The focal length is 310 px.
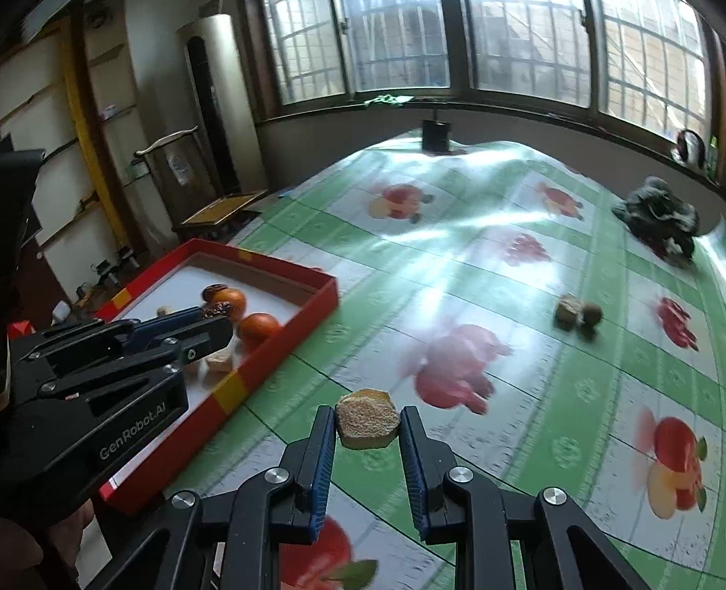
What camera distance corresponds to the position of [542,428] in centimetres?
16.9

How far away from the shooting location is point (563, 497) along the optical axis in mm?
55

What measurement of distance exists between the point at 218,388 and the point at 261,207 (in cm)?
139.5

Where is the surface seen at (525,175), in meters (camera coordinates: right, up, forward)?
(0.287, 0.223, 0.474)

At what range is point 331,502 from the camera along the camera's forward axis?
0.151m

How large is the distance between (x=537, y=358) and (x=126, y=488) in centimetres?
31.4

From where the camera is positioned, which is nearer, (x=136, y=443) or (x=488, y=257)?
(x=136, y=443)

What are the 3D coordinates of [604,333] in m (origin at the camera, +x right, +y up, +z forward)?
(0.225, -0.027, 0.224)

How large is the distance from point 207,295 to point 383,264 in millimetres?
195

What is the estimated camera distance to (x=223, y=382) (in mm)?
191

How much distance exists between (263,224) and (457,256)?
275 mm

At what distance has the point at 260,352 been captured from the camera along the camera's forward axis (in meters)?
0.215

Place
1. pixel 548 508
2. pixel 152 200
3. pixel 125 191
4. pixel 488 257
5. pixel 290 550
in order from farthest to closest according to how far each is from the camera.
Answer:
pixel 152 200
pixel 125 191
pixel 488 257
pixel 290 550
pixel 548 508

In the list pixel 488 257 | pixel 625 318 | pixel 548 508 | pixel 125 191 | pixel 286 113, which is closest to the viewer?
pixel 548 508

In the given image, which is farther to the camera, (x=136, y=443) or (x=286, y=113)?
(x=286, y=113)

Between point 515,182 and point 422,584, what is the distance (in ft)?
1.790

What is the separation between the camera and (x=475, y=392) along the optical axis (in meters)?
0.201

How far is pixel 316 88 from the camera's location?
68.93 inches

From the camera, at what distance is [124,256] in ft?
4.844

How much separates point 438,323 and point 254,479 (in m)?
0.215

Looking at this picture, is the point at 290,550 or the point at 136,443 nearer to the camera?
the point at 136,443

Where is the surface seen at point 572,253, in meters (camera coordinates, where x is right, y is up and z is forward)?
(0.265, 0.062, 0.329)

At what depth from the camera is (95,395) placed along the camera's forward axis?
0.232ft
